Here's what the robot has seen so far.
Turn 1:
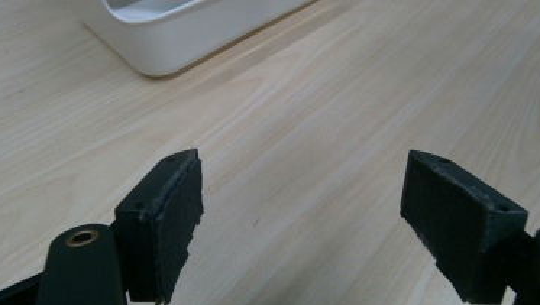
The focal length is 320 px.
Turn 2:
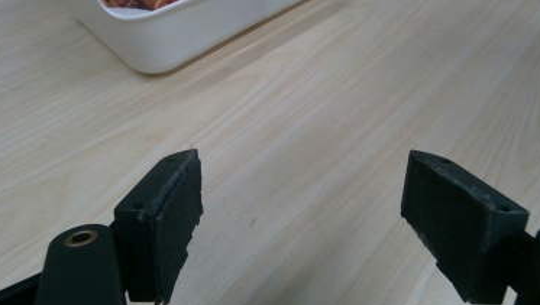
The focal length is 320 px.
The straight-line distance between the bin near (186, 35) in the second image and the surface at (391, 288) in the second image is 18.8 centimetres.
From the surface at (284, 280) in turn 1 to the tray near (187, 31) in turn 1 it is 16.0 centimetres.
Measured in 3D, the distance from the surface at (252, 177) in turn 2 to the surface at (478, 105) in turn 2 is 16.2 centimetres.
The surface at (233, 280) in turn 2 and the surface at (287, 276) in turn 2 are 2.5 centimetres apart.
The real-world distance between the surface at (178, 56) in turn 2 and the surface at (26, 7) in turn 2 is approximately 16.9 centimetres.
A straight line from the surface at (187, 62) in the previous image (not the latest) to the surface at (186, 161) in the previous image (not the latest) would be 15.2 centimetres long.
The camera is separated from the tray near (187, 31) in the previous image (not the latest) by 20.2 centimetres.
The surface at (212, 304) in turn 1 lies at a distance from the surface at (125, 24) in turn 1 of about 15.9 centimetres.
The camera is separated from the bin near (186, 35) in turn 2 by 20.4 centimetres.
